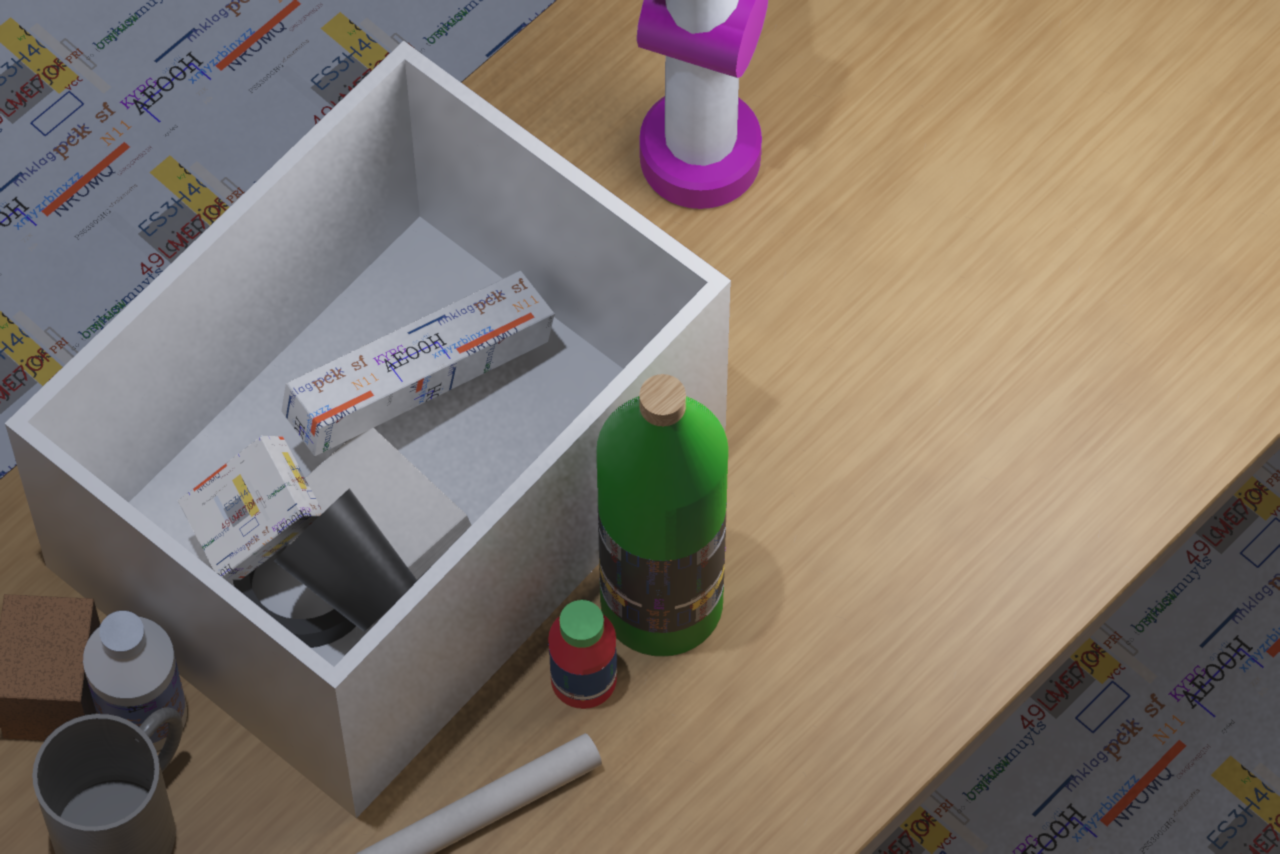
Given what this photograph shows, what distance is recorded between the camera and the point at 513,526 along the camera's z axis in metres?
2.839

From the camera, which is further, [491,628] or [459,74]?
[459,74]

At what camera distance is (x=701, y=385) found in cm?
297.9

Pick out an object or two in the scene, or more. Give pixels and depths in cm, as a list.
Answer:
- box (250,507): 295.1 cm

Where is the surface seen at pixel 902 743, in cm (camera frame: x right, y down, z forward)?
(18.4, 22.2, 297.0)

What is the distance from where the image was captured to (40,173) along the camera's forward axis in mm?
4136

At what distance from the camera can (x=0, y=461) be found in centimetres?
398.8

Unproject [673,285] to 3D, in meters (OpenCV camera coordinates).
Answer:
(0.023, -0.098, 2.936)

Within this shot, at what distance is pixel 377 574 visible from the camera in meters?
2.901

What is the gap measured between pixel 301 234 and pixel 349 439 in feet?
0.492

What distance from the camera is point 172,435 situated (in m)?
3.047

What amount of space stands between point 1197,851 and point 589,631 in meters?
1.072

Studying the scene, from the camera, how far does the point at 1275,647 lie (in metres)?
3.895

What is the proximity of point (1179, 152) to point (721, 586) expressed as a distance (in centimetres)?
52.5

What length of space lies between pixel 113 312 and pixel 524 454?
3.551 feet

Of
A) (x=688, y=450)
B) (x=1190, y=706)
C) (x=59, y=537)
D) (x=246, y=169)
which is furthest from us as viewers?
(x=246, y=169)

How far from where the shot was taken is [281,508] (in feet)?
9.640

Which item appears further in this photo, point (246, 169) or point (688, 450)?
point (246, 169)
